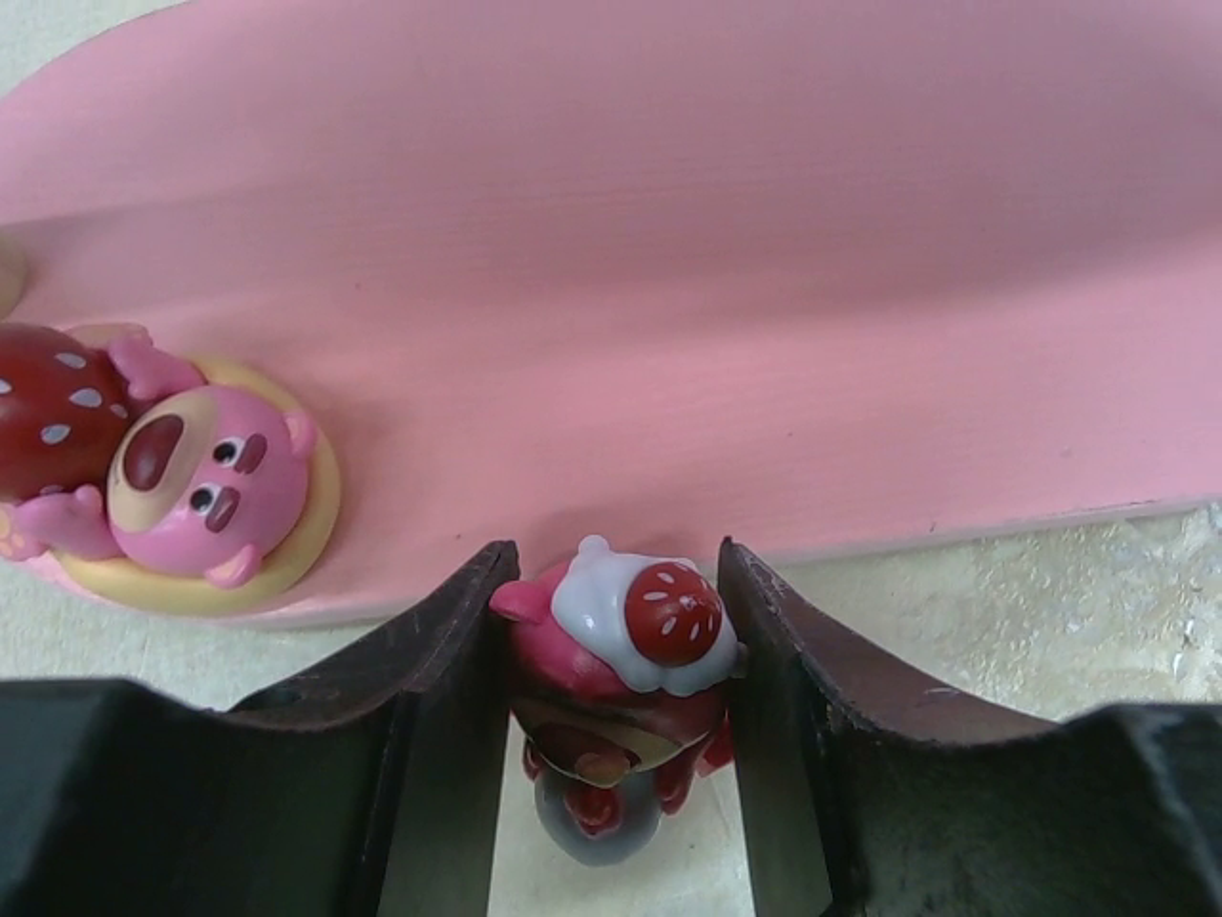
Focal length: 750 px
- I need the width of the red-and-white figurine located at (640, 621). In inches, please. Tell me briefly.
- Looks like 1.4 inches.
